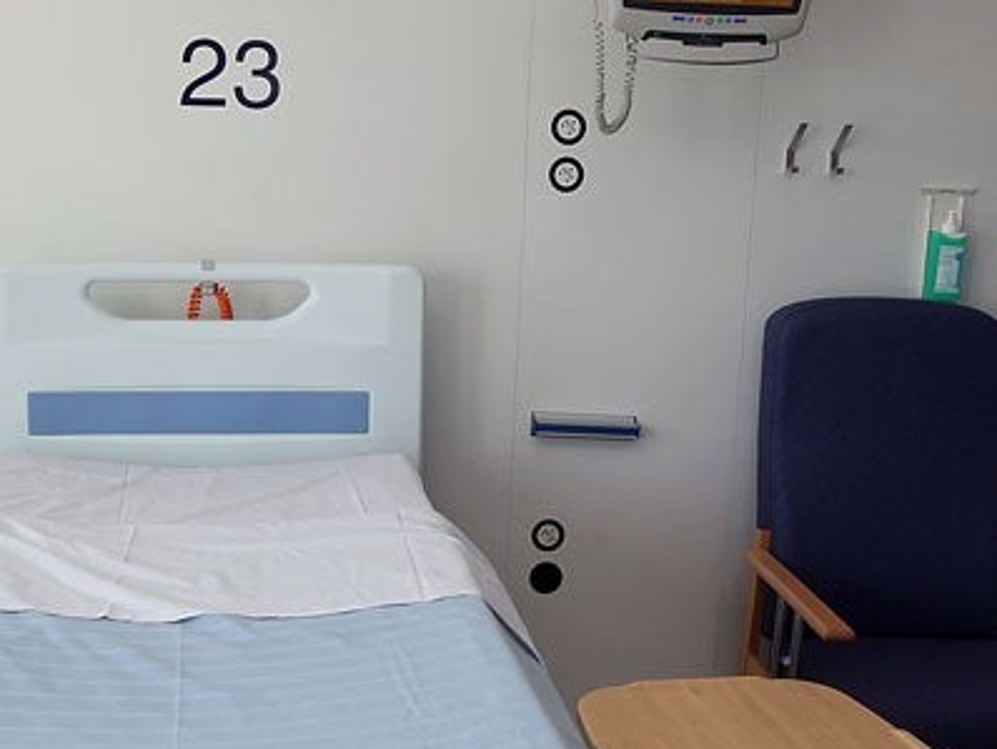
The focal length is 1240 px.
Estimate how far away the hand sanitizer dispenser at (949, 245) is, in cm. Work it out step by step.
Edges: (950, 188), (944, 303)
Real size ≈ 25.6 cm
Apparent size = √((950 − 944)² + (303 − 188)²) = 115 px
Distance = focal length × real size ÷ apparent size = 1240 × 25.6 ÷ 115 = 276.0 cm
